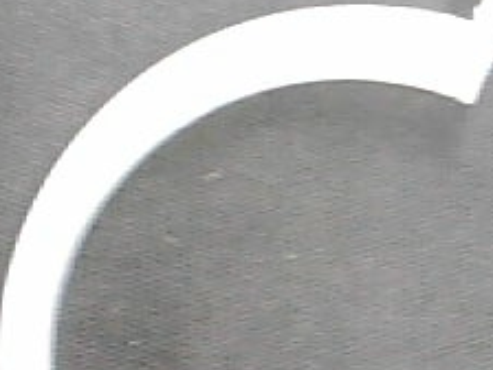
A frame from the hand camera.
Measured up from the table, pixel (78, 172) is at 16 millimetres.
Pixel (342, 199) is 0 millimetres above the table.
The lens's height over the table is 262 millimetres.
